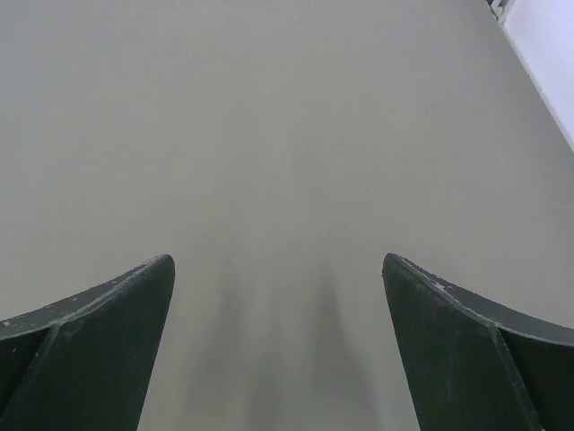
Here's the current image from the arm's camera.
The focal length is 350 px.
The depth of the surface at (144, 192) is 26 centimetres.
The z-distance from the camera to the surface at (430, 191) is 27 centimetres.
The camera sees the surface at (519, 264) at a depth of 24 centimetres.
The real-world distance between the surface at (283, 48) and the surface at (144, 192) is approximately 21 centimetres.
